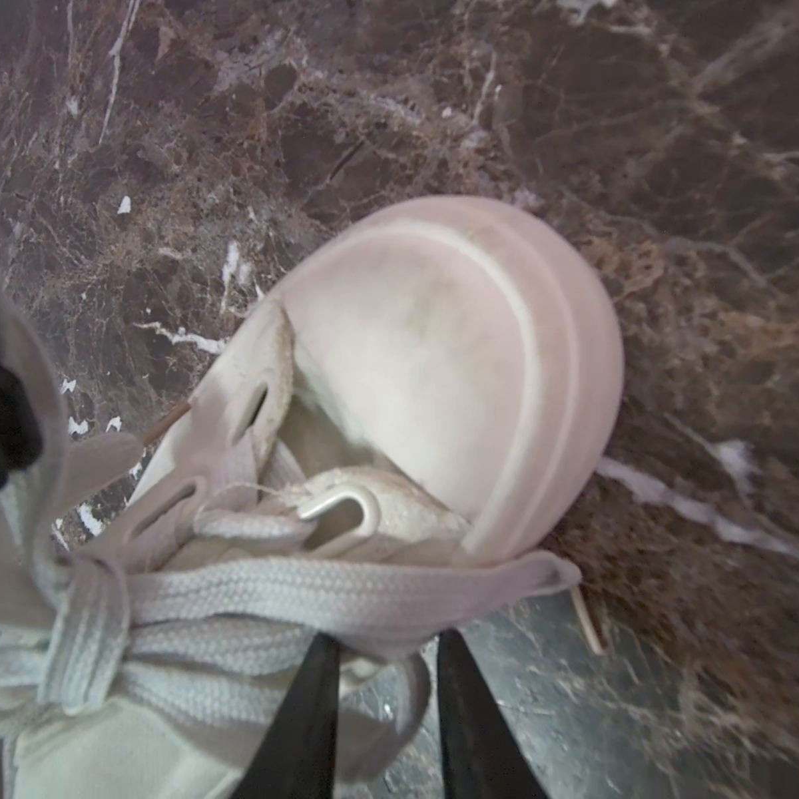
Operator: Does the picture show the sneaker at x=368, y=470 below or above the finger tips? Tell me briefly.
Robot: The sneaker at x=368, y=470 appears above the finger tips in the picture.
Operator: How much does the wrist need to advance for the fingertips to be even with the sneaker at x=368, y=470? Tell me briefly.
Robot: 0.5 in.
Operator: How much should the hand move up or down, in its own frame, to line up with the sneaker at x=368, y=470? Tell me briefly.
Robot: Nudge it 1.4 in up.
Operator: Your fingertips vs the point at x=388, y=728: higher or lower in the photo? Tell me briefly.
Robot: The fingertips are higher in the photo.
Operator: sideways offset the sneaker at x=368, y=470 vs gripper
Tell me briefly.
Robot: 0.1 in left, approximately.
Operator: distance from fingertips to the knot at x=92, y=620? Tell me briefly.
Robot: 2.2 in.
